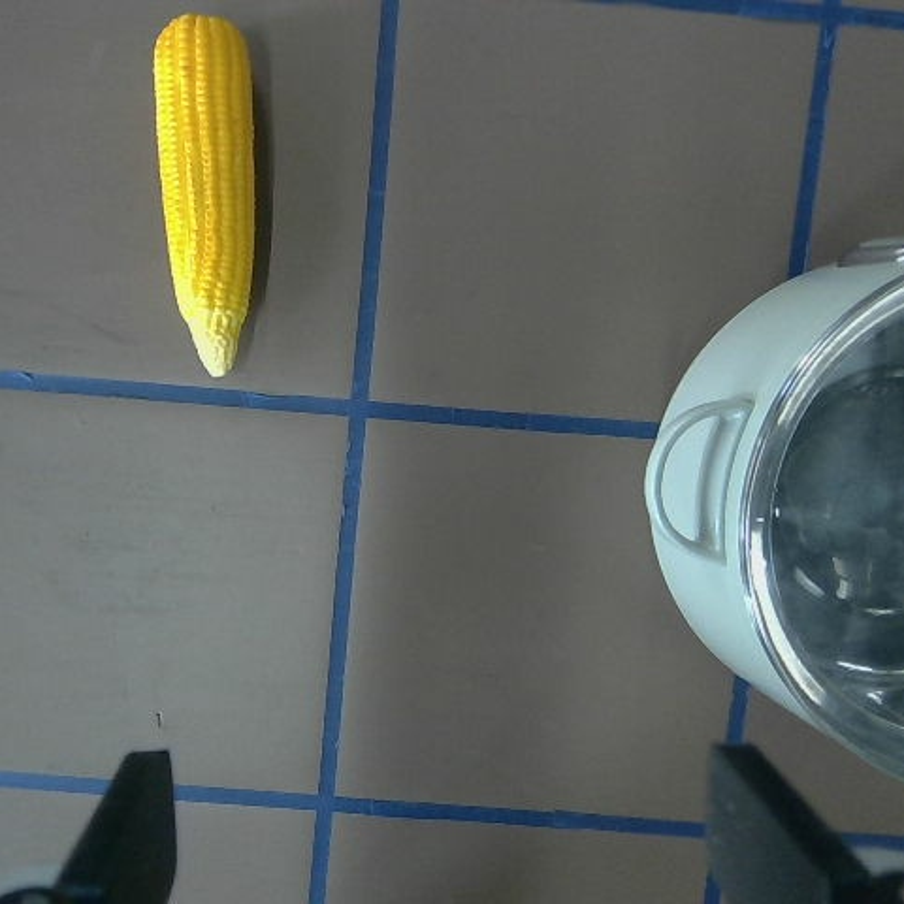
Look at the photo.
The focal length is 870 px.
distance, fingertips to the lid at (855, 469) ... 15.9 inches
